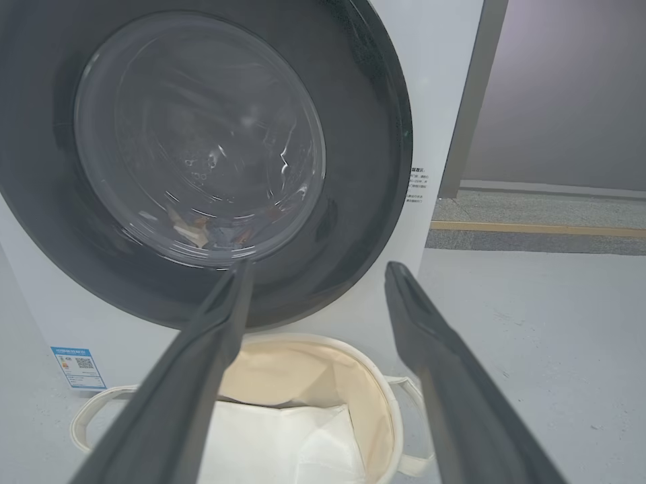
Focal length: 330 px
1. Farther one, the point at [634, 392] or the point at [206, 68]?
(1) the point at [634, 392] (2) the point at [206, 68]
1
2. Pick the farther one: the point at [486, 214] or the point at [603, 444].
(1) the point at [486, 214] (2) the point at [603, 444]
1
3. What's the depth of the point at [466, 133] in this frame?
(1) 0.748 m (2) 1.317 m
2
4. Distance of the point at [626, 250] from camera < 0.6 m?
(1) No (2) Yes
1
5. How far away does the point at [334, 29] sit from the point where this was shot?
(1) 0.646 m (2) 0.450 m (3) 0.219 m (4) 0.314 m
4
